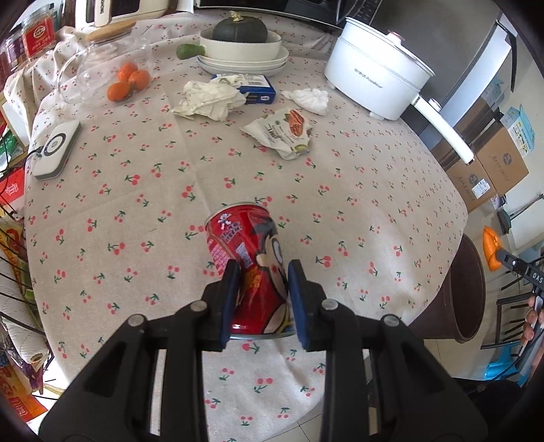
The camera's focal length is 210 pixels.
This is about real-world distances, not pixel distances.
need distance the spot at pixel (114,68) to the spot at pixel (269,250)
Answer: 43.2 cm
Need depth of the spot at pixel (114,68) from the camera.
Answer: 24.8 cm
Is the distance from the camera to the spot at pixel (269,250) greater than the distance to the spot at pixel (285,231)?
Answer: no
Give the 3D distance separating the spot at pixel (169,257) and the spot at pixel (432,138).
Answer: 72.9 cm
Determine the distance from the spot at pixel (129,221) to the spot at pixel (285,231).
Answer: 15.3 cm
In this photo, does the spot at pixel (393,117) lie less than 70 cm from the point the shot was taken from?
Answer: yes
